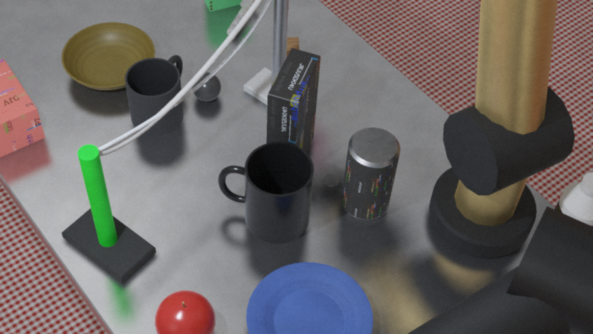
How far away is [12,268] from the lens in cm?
181.7

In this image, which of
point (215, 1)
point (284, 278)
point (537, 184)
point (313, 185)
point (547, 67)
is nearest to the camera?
point (547, 67)

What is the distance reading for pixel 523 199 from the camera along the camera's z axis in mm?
1175

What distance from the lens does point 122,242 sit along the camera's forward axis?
1130 millimetres

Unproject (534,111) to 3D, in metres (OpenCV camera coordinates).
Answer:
(0.271, -0.063, 1.001)

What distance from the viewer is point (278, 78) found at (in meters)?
1.112

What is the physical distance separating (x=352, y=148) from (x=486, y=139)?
0.178 metres

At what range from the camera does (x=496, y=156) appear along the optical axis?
1.002 meters

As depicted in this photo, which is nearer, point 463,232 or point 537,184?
point 463,232

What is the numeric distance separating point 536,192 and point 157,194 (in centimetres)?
52.5

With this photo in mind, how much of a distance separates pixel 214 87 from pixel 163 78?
7.4 centimetres

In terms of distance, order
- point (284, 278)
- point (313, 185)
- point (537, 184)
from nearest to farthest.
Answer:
point (284, 278)
point (313, 185)
point (537, 184)

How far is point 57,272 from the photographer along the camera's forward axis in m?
1.816

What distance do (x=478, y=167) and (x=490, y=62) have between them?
13.6 centimetres

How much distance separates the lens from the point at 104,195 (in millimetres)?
1045

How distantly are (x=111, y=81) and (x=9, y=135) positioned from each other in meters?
0.182

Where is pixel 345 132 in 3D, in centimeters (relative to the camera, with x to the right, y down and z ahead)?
(7.1, -5.1, 128.0)

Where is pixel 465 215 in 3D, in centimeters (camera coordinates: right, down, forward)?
(22.1, 6.4, 114.9)

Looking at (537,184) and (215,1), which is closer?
(215,1)

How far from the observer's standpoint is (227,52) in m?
1.371

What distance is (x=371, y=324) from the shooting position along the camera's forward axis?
3.510ft

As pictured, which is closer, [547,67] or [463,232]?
[547,67]

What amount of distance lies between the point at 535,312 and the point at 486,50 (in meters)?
0.340
